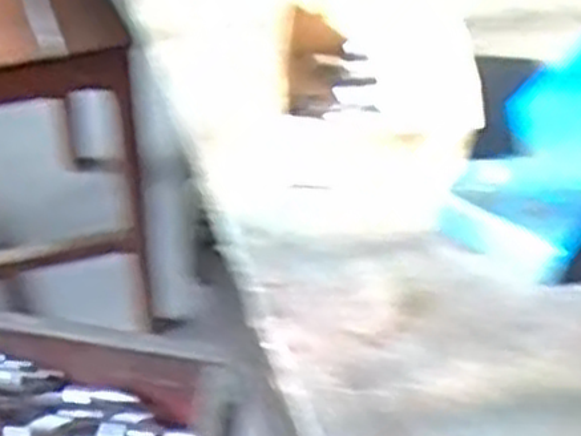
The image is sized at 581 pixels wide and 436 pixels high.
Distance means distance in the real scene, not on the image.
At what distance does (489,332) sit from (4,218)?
1174mm

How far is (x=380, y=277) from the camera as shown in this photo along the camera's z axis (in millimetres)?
592

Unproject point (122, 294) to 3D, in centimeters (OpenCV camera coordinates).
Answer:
(-22.1, 10.1, 128.8)

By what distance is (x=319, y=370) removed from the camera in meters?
0.539

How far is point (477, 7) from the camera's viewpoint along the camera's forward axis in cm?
81.6

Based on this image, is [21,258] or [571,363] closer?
[571,363]

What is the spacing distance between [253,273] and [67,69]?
0.511m

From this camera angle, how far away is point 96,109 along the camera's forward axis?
1.519m

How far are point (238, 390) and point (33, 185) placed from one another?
1045mm

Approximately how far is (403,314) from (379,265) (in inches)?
1.76

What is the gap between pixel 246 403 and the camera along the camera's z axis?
60.7cm

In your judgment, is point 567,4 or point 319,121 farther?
point 567,4

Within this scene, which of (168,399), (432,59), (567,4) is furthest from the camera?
(567,4)

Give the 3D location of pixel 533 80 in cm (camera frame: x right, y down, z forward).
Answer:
(17.3, -9.8, 70.3)

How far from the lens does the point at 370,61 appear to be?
735 mm

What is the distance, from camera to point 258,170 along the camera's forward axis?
64.6cm

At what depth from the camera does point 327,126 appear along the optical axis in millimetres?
649

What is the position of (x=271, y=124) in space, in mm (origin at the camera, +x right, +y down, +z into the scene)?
(-12, -62, 645)

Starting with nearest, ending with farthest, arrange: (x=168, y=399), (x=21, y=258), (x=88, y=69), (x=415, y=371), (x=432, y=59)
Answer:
(x=415, y=371) → (x=168, y=399) → (x=432, y=59) → (x=88, y=69) → (x=21, y=258)

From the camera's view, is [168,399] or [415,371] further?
[168,399]

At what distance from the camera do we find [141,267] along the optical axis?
1.283m

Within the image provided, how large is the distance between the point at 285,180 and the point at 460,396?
0.625 feet

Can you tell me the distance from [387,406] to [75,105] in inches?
42.65
